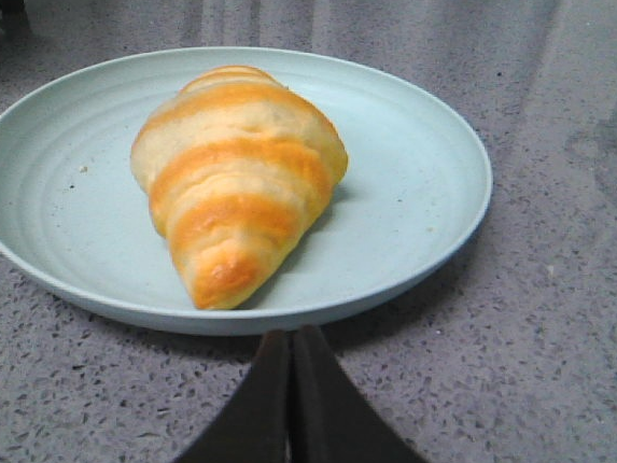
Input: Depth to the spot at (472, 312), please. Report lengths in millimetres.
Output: It's roughly 183 mm from the lens.
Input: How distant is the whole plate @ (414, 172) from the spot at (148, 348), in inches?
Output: Roughly 6 in in a straight line.
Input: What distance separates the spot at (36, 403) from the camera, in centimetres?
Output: 15 cm from the camera.
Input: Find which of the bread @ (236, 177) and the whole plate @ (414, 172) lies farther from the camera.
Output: Farther: the whole plate
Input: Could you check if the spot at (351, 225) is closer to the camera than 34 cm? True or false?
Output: true
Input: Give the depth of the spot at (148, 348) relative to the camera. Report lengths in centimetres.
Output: Maybe 16 cm.
